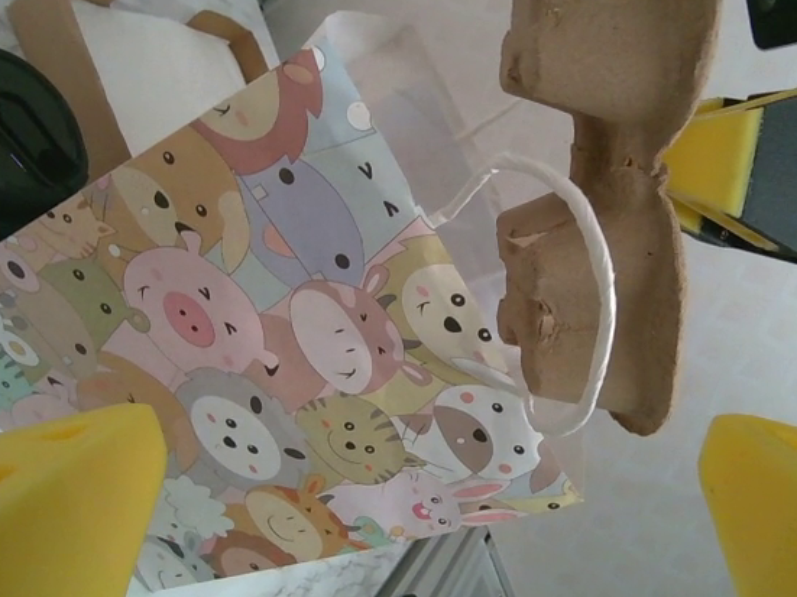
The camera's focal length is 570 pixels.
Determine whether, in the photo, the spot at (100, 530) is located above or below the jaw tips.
below
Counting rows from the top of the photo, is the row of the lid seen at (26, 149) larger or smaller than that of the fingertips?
smaller
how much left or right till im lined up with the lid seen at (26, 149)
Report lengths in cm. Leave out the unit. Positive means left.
+18.1
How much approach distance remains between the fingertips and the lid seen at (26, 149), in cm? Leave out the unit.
16.8
